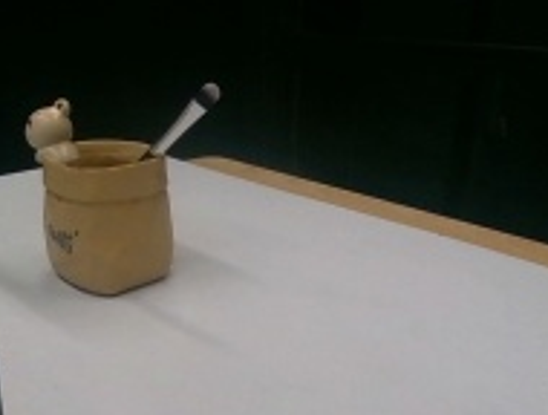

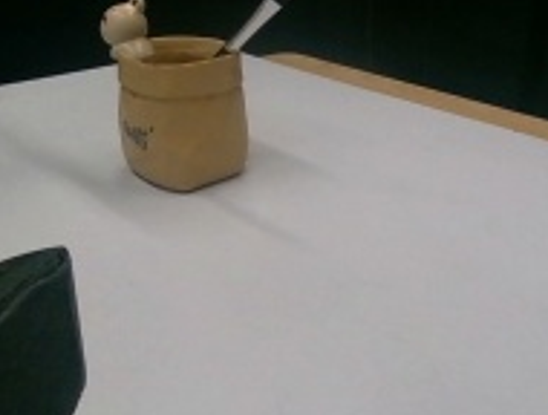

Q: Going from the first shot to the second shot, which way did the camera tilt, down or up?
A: down
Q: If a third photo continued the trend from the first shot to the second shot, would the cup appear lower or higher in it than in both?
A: higher
